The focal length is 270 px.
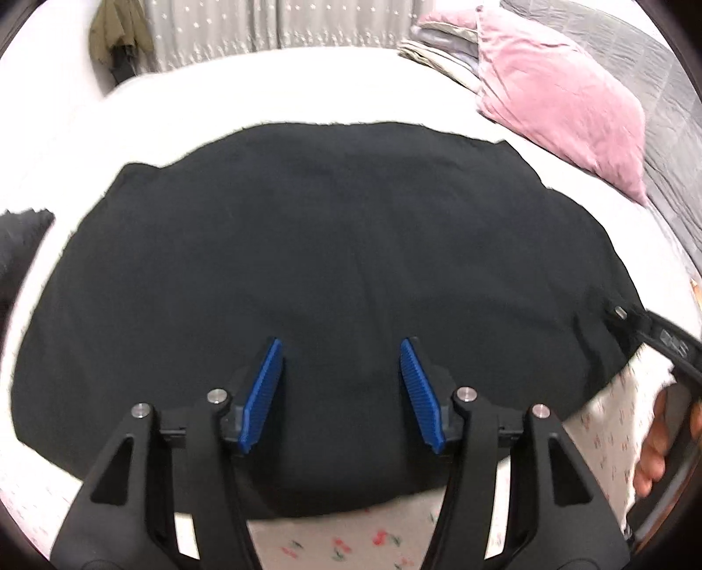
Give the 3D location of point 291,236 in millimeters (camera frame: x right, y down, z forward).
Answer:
(-39, -35, 217)

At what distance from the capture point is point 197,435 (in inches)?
2.40

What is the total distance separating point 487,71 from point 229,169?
0.702m

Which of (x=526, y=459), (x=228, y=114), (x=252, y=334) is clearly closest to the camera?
(x=526, y=459)

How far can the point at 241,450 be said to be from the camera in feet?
0.214

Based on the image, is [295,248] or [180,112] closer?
[295,248]

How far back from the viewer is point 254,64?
2.309ft

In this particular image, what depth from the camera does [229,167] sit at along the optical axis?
255 millimetres

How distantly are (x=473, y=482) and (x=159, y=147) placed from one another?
543mm

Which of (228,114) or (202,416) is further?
(228,114)

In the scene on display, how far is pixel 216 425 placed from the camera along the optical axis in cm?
6.8

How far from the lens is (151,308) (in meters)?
0.174

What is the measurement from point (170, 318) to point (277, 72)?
0.774 m

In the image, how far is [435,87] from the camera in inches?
24.14

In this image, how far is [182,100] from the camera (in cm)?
50.3

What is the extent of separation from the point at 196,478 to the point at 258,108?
0.555m

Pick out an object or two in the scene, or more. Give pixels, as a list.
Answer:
- dark cloth (22, 236)
- cherry-print bed sheet (351, 544)
- large black garment (316, 272)
- grey curtain (263, 26)
- pink pillow (557, 101)

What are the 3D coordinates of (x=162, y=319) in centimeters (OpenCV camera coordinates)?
(-13.4, 3.0, 17.1)
